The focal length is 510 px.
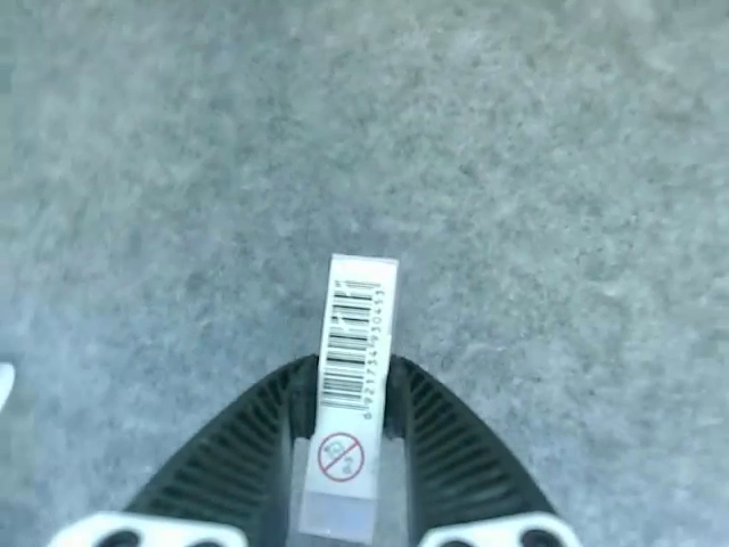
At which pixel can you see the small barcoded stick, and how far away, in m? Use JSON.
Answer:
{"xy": [362, 331], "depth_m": 0.127}

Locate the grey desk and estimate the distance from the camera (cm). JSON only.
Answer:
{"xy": [570, 171], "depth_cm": 15.3}

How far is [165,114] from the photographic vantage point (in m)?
0.177

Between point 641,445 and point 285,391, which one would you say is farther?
point 641,445

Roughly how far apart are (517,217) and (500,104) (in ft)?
0.119

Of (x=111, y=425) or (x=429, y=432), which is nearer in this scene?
(x=429, y=432)

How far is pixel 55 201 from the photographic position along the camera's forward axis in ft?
0.587

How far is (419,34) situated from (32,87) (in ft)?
0.466

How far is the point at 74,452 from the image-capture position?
0.539 ft

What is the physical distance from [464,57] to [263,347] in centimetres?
11.1

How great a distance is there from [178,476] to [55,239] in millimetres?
127

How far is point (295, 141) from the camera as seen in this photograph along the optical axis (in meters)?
0.168

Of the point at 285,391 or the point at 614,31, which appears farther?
the point at 614,31

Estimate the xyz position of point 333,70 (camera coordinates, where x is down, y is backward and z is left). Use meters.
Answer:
(-0.067, -0.170, 0.015)

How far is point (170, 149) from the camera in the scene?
17.5 centimetres

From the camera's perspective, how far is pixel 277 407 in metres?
0.109

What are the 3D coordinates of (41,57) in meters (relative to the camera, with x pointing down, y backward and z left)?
(-0.080, -0.190, 0.125)

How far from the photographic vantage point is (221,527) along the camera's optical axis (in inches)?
2.96

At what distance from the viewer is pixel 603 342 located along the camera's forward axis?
14.4 cm
